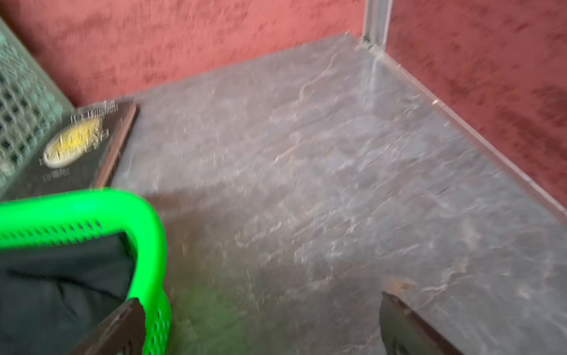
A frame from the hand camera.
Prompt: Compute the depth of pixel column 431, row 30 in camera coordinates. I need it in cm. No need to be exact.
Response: Depth: 40 cm.

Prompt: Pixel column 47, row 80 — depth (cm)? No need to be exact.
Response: That's 41 cm.

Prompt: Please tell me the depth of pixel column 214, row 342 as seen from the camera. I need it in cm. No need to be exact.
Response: It's 18 cm away.

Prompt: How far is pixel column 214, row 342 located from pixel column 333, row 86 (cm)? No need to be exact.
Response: I'd say 35 cm.

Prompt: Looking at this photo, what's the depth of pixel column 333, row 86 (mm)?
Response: Estimated at 396 mm.

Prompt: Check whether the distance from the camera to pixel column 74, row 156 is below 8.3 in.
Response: No

